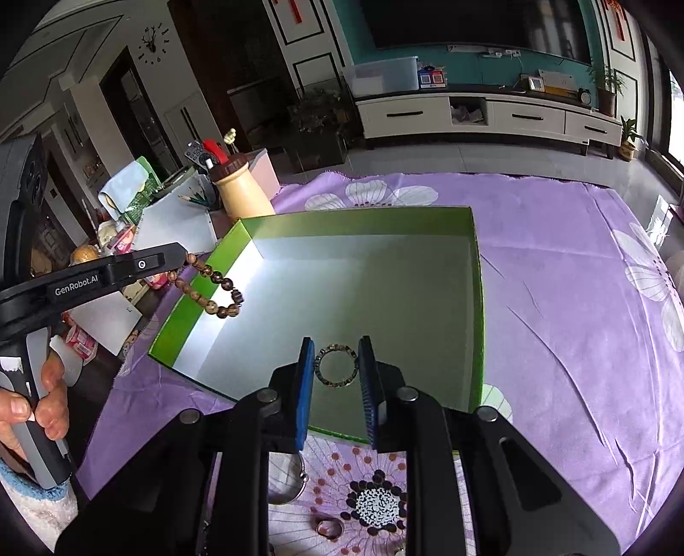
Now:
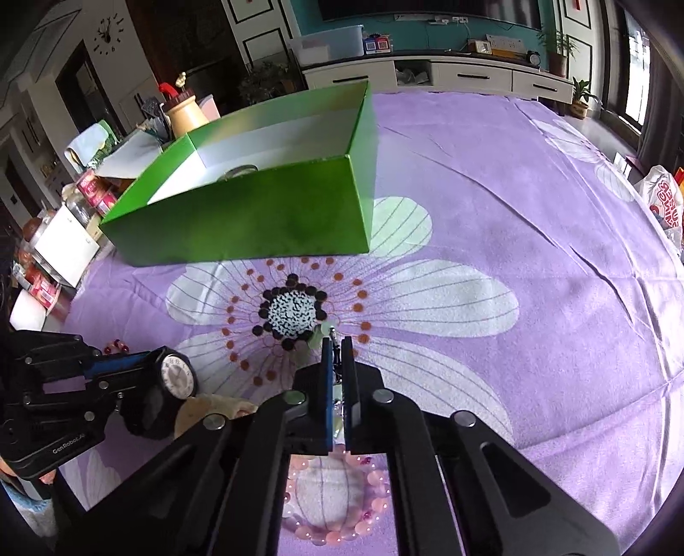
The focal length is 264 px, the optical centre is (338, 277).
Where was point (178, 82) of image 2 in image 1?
[228, 139]
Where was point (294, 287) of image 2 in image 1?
[380, 484]
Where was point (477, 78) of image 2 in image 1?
[531, 119]
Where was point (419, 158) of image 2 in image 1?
[512, 319]
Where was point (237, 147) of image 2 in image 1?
[301, 247]
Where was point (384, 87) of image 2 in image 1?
[439, 125]
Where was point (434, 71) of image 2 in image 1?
[489, 110]
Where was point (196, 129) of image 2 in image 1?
[251, 218]
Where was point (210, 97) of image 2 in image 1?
[263, 152]
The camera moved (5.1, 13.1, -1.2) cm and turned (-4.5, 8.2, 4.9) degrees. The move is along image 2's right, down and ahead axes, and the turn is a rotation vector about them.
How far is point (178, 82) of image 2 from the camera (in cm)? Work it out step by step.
Match in image 1: (228, 139)
Lens distortion: too large to triangulate
Depth by eye ≈ 31.3 cm
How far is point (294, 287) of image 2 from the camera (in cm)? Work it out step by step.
Match in image 1: (380, 484)
Lens distortion: too large to triangulate
Depth by eye ≈ 17.5 cm
